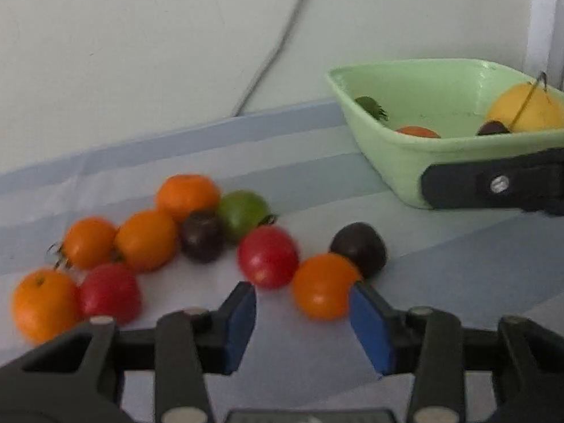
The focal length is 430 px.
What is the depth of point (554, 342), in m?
0.080
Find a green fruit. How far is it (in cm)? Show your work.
Location: (243, 211)
Edges: (222, 224), (263, 199)
Size in pixels = sqrt((263 - 222)^2 + (224 - 199)^2) = 48 px
Actual size ≈ 2.5 cm
Distance from the camera = focal length * actual size / size in pixels = 430 * 2.5 / 48 = 22.4 cm
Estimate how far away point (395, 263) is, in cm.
21.2
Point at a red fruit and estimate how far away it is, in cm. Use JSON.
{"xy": [110, 291], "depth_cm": 16.5}
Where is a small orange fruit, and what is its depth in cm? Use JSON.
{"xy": [43, 306], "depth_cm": 15.3}
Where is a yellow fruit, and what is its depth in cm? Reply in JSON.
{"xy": [545, 113], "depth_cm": 23.6}
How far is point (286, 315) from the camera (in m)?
0.185
